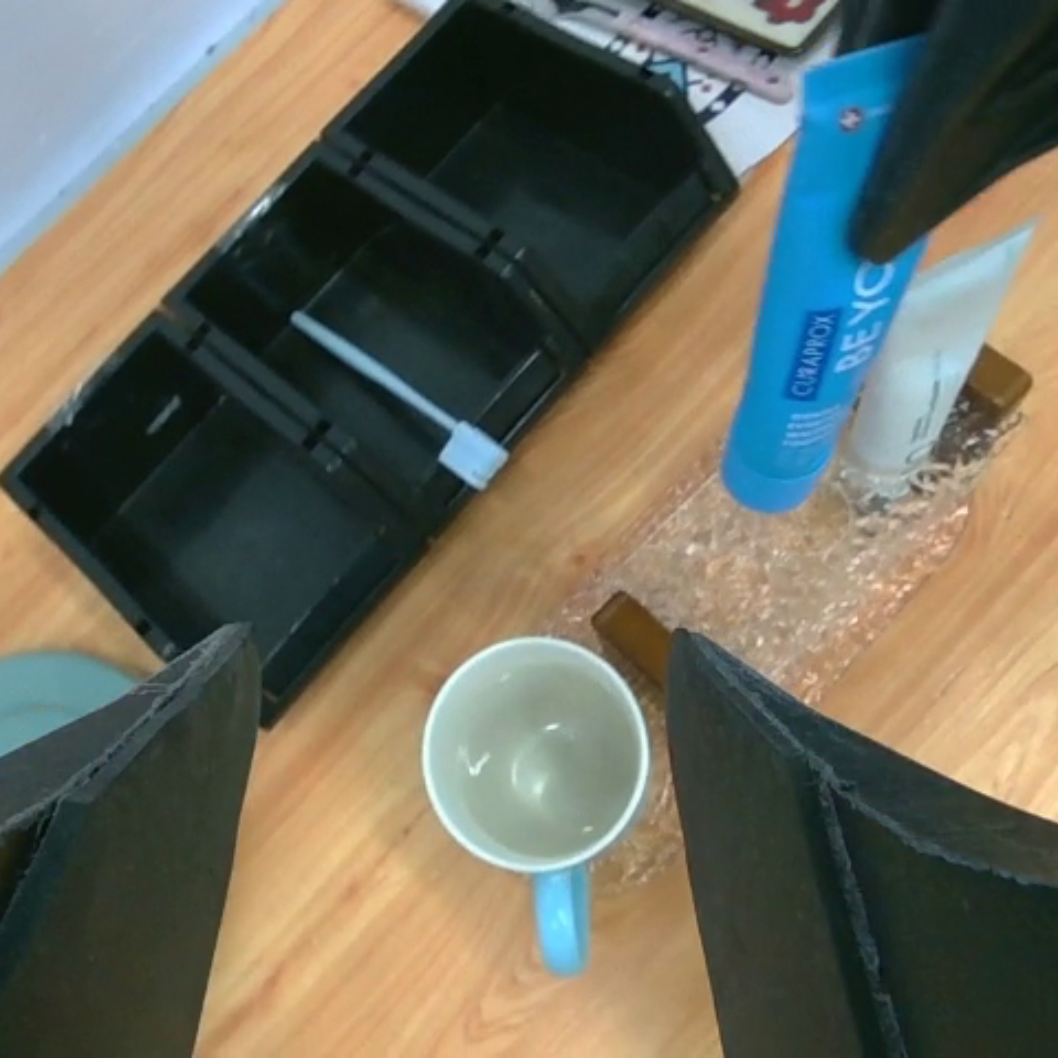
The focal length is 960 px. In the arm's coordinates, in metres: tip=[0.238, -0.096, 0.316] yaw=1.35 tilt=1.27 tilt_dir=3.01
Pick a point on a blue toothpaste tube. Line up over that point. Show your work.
Blue toothpaste tube: at (832, 292)
Going straight down, the gripper lands at: (620, 793)
Error right in the picture ≈ 0.069 m
Error up in the picture ≈ 0.082 m
Picture right, in the arm's axes = (cos(yaw), sin(yaw)) = (cos(1.35), sin(1.35)) = (0.219, 0.976)
Picture up, in the arm's axes = (-sin(yaw), cos(yaw)) = (-0.976, 0.219)
Move = error right · picture right + error up · picture up = 0.069 · (0.219, 0.976) + 0.082 · (-0.976, 0.219) = (-0.065, 0.085) m
Target = tip + move = (0.238, -0.096) + (-0.065, 0.085) = (0.173, -0.011) m
Length of the move = √((-0.065)² + 0.085²) = 0.107 m
Lined up before moving (within 0.02 m)? 0.107 ≥ 0.02, so no
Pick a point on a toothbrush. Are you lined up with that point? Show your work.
Toothbrush: at (474, 457)
Going straight down, the gripper lands at: (620, 793)
Error right in the picture ≈ -0.061 m
Error up in the picture ≈ 0.154 m
Picture right, in the arm's axes = (cos(yaw), sin(yaw)) = (cos(1.35), sin(1.35)) = (0.219, 0.976)
Picture up, in the arm's axes = (-sin(yaw), cos(yaw)) = (-0.976, 0.219)
Move = error right · picture right + error up · picture up = -0.061 · (0.219, 0.976) + 0.154 · (-0.976, 0.219) = (-0.164, -0.026) m
Target = tip + move = (0.238, -0.096) + (-0.164, -0.026) = (0.074, -0.122) m
Length of the move = √((-0.164)² + (-0.026)²) = 0.166 m
Lined up (within 0.02 m)? 0.166 ≥ 0.02, so no
